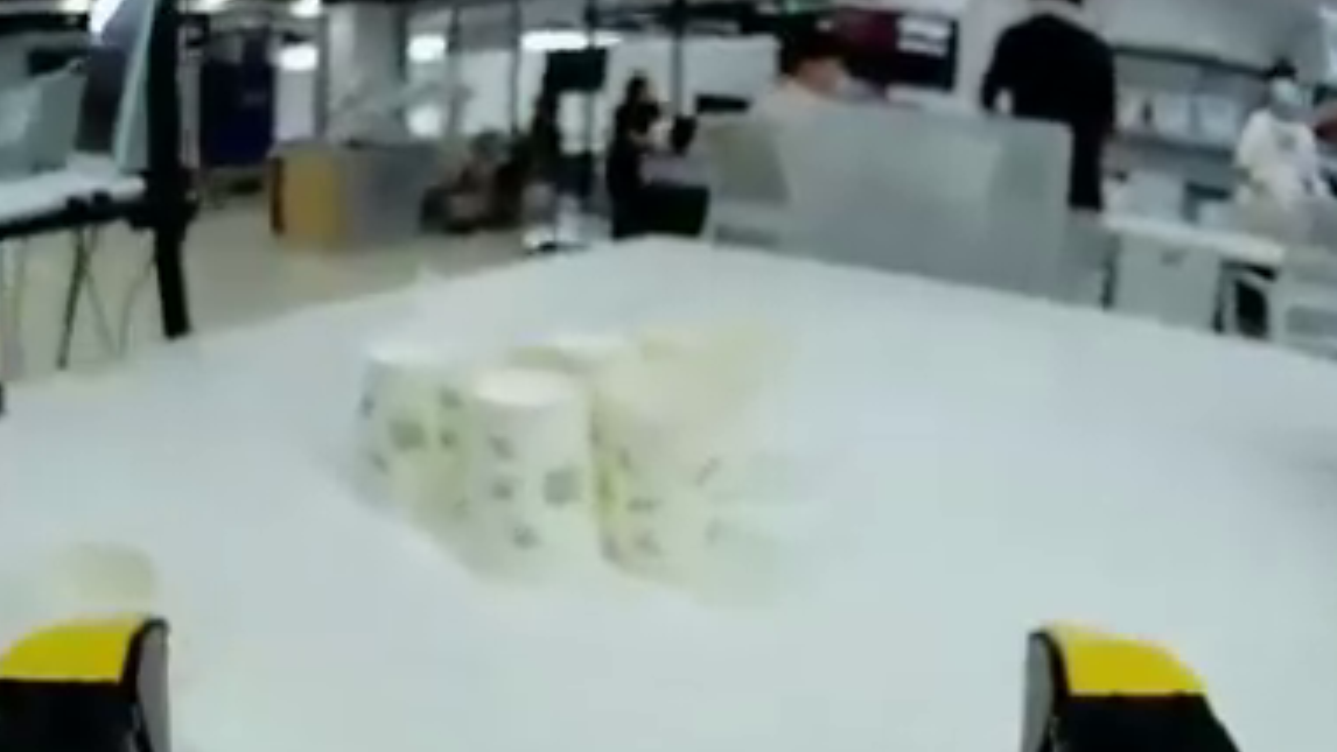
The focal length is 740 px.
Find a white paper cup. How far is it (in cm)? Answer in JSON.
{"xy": [523, 428], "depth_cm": 29.8}
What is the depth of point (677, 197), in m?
4.46
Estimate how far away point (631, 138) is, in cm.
493.4
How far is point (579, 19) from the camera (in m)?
5.39
